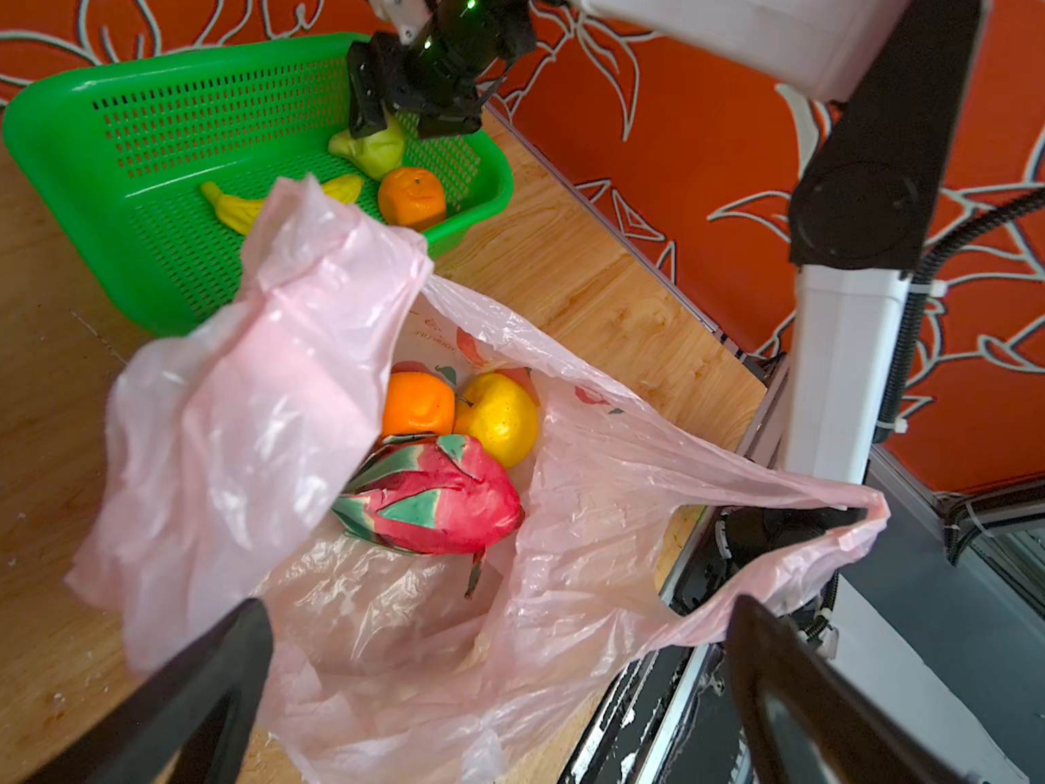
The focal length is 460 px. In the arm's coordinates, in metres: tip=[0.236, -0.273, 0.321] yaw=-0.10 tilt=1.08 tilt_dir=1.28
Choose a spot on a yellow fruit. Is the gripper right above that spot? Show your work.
Yellow fruit: pixel (496, 417)
Going straight down, the gripper lands at: (356, 665)
Offset right in the picture ≈ 0.085 m
Offset up in the picture ≈ 0.166 m
Picture right, in the arm's axes = (cos(yaw), sin(yaw)) = (cos(-0.10), sin(-0.10)) = (0.995, -0.100)
Picture up, in the arm's axes = (-sin(yaw), cos(yaw)) = (0.100, 0.995)
Move = offset right · picture right + offset up · picture up = 0.085 · (0.995, -0.100) + 0.166 · (0.100, 0.995) = (0.101, 0.157) m
Target = tip + move = (0.236, -0.273) + (0.101, 0.157) = (0.337, -0.116) m
Distance to move = √(0.101² + 0.157²) = 0.187 m
Lined up (within 0.02 m)? 0.187 ≥ 0.02, so no
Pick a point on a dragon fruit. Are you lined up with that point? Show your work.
Dragon fruit: pixel (427, 497)
Going straight down, the gripper lands at: (356, 665)
Offset right in the picture ≈ 0.029 m
Offset up in the picture ≈ 0.093 m
Picture right, in the arm's axes = (cos(yaw), sin(yaw)) = (cos(-0.10), sin(-0.10)) = (0.995, -0.100)
Picture up, in the arm's axes = (-sin(yaw), cos(yaw)) = (0.100, 0.995)
Move = offset right · picture right + offset up · picture up = 0.029 · (0.995, -0.100) + 0.093 · (0.100, 0.995) = (0.038, 0.090) m
Target = tip + move = (0.236, -0.273) + (0.038, 0.090) = (0.274, -0.183) m
Distance to move = √(0.038² + 0.090²) = 0.098 m
Lined up (within 0.02 m)? 0.098 ≥ 0.02, so no
